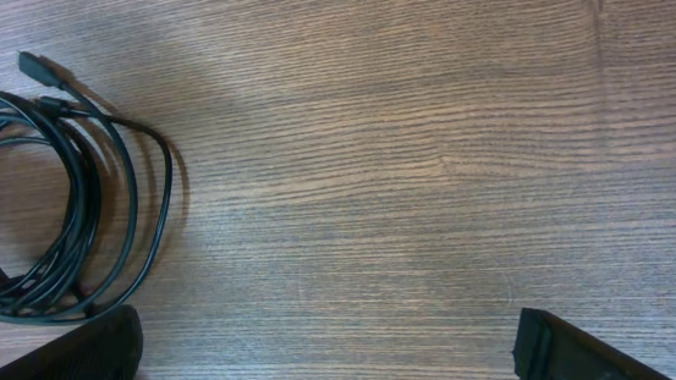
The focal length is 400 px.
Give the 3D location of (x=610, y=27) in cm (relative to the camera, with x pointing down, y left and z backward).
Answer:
(-7.6, -12.7, -18.3)

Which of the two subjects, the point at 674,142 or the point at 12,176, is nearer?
the point at 674,142

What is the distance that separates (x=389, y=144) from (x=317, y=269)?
0.241ft

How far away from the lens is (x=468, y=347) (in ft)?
0.63

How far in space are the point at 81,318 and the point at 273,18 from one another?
200mm

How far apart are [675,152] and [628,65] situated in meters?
0.04

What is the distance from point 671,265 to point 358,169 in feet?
0.49

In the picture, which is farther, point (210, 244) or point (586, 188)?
point (210, 244)

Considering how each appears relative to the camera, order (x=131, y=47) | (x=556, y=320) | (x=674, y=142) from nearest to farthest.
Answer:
(x=556, y=320) < (x=674, y=142) < (x=131, y=47)

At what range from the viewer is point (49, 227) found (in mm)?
229

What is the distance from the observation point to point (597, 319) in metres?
0.18

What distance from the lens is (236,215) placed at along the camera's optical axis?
21.1 cm

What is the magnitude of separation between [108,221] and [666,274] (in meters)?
0.28

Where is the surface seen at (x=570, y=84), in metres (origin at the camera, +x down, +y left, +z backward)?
(-0.050, -0.110, -0.186)

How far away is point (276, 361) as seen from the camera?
20.8 centimetres

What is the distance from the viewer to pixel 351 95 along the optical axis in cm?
20.2

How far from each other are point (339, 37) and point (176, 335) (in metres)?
0.18

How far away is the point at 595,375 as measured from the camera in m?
0.07

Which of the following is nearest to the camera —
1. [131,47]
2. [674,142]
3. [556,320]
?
[556,320]

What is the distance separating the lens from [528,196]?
189 mm

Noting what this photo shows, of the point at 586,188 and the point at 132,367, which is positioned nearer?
the point at 132,367

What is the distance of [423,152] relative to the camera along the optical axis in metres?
0.20

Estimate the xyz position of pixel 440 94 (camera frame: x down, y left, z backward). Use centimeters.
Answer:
(-4.7, -5.1, -19.5)
